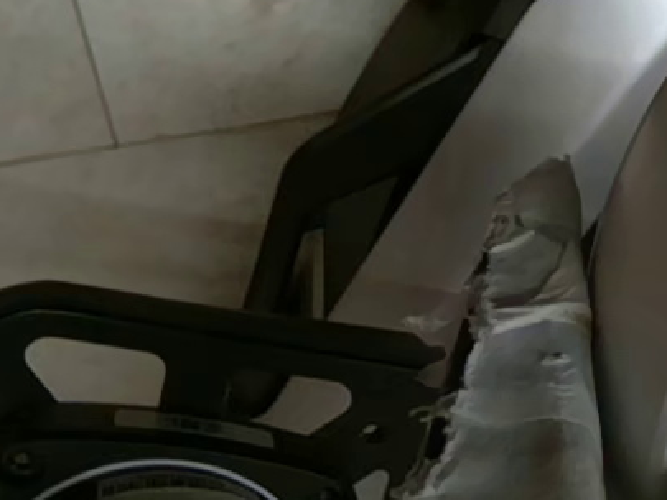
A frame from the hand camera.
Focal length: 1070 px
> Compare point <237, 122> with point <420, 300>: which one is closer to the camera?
point <420, 300>
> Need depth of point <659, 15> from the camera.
45.7cm
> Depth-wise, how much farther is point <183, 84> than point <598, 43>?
25.9cm
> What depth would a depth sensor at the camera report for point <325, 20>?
71.3cm
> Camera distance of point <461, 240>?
51.4cm
